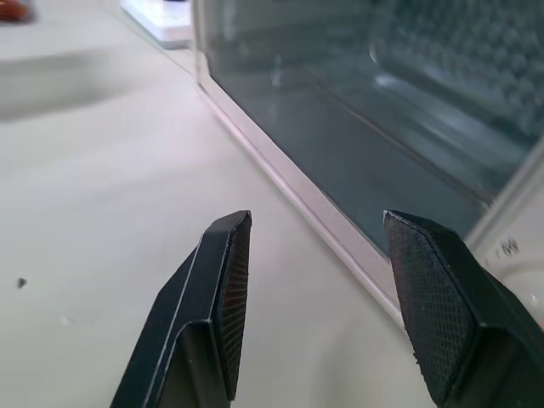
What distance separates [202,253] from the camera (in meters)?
0.074

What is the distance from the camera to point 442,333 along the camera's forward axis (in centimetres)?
6.7

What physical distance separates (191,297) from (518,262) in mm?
100

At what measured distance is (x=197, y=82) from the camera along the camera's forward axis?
30.0cm

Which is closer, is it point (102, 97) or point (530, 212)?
point (530, 212)

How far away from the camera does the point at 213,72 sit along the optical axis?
0.287 m

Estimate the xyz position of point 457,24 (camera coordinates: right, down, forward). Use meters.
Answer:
(0.166, -0.157, 0.290)

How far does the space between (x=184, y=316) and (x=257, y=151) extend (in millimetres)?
197

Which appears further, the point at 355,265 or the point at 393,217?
the point at 355,265

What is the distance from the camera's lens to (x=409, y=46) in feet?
1.075

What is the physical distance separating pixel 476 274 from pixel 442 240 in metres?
0.011

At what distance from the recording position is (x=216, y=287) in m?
0.065

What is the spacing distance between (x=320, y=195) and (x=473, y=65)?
20.7cm

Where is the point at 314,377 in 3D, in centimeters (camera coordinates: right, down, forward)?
(1.9, 7.0, 13.4)

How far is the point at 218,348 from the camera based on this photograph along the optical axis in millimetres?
63

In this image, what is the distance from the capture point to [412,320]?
0.081 m

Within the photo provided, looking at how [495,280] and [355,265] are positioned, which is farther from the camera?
[355,265]
